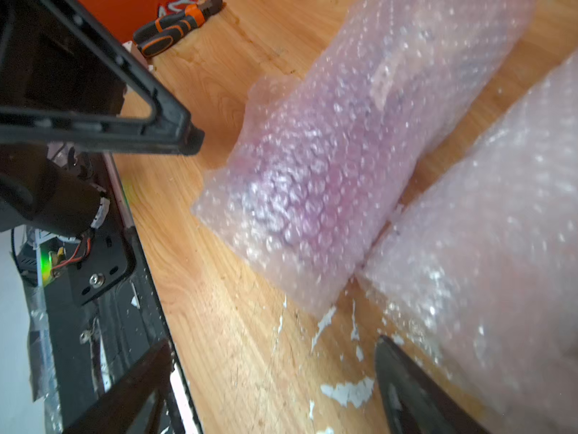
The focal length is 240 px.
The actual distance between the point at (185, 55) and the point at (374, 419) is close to 47.8 centimeters.
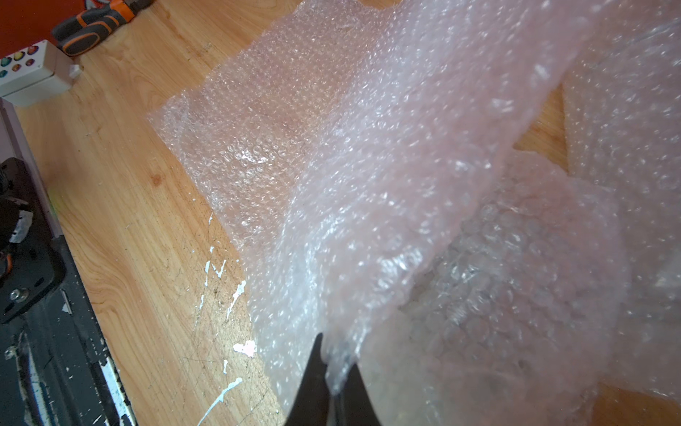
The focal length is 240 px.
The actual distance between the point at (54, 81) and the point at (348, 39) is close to 42.1 centimeters.
